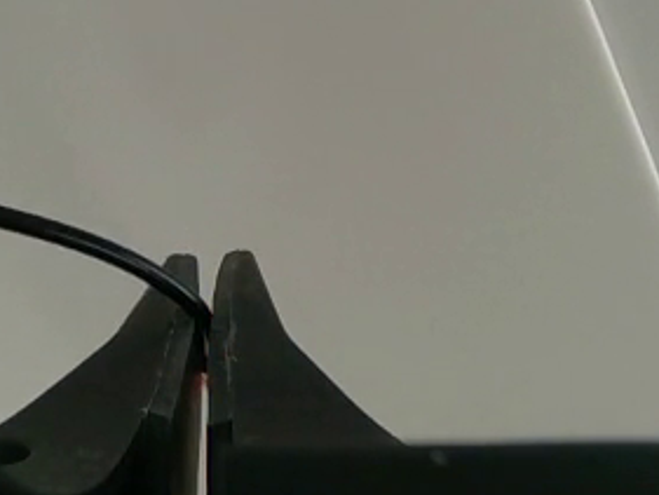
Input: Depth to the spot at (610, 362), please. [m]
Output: 0.513 metres
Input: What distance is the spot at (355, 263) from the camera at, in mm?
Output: 493 millimetres
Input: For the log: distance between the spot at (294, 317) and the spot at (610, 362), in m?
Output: 0.169 metres
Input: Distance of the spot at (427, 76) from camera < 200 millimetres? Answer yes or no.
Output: no
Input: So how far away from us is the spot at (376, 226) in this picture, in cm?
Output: 47.9 centimetres
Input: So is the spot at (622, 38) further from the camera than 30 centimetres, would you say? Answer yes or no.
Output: yes
